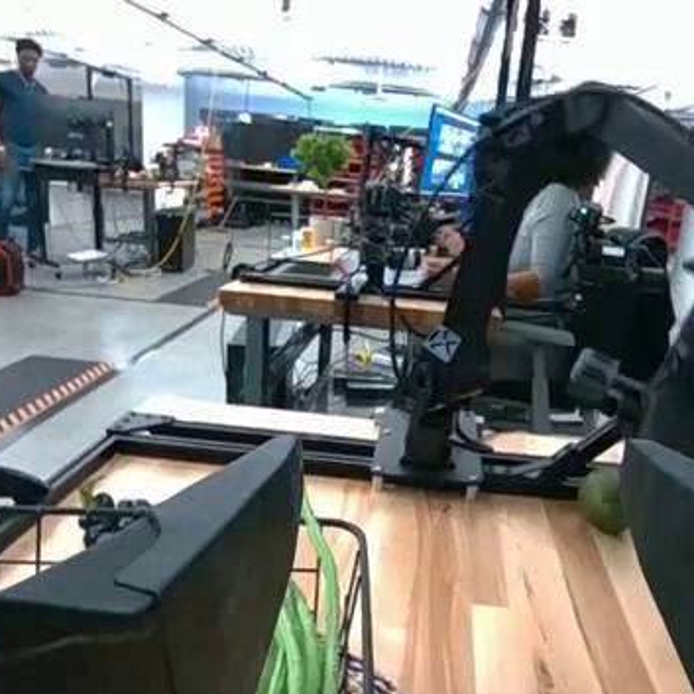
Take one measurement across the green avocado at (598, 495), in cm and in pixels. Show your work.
True span ~ 6.8 cm
Edges: (596, 470), (603, 531)
Span in the image = sqrt((603 - 596)**2 + (531 - 470)**2) = 61 px
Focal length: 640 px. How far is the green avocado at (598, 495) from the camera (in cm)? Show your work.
Depth = focal length * true span / span in the image = 640 * 6.8 / 61 = 71.3 cm
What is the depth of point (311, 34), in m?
4.956
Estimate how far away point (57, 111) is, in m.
4.896
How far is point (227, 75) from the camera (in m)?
5.104
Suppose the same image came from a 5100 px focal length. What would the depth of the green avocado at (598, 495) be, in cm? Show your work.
Depth = focal length * true span / span in the image = 5100 * 6.8 / 61 = 568.5 cm
